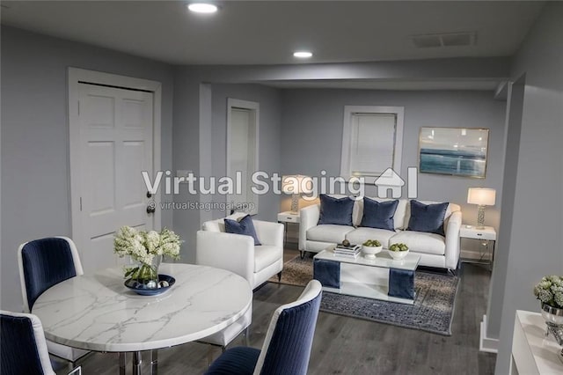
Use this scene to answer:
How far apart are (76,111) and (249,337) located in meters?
2.28

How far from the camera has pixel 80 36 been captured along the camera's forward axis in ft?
11.3

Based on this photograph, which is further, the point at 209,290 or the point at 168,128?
the point at 168,128

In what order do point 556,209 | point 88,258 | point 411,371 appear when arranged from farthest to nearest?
point 88,258
point 411,371
point 556,209

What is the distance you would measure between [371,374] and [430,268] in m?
2.90

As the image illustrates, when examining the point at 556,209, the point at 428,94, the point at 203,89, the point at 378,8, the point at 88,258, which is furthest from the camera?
the point at 428,94

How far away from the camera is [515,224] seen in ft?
7.90

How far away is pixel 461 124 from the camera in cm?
626

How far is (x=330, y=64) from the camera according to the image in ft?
14.0

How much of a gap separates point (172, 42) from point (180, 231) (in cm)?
220

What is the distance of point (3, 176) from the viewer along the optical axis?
127 inches

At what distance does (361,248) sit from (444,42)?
2379 mm

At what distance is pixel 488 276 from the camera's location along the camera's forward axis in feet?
18.4

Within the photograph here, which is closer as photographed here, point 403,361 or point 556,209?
point 556,209

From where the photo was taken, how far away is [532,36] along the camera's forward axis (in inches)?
99.3

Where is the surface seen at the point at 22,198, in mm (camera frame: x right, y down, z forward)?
(-1881, 80, 3365)

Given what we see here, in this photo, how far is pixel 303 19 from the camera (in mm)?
2621

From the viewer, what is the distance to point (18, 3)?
255 cm

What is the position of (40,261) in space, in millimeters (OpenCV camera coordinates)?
(-1415, 436, 2717)

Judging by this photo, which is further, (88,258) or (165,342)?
(88,258)

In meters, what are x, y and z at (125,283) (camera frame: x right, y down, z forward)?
(-0.82, 0.51, 2.45)

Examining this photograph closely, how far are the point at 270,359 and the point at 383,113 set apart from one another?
17.6 ft

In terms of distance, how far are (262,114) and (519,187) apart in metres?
4.66
